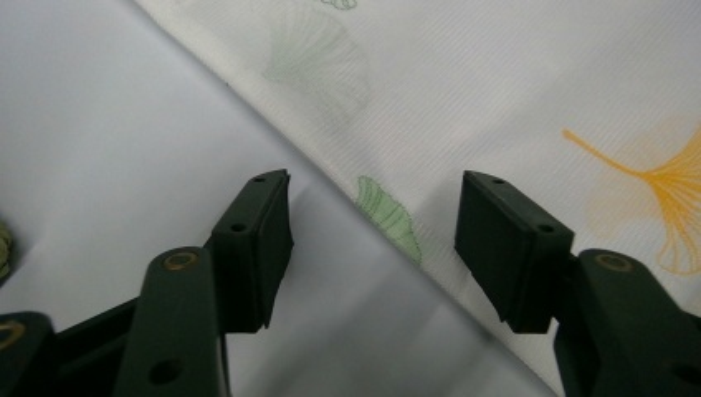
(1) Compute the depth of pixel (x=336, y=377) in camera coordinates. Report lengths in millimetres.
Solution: Around 104mm.
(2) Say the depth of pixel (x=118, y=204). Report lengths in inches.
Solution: Around 4.4in.
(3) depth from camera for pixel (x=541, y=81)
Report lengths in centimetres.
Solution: Roughly 12.1cm.
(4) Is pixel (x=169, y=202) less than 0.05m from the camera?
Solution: nope
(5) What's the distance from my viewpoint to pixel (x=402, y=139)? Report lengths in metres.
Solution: Depth: 0.117m.
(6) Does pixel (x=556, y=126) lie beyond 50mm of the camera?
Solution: yep
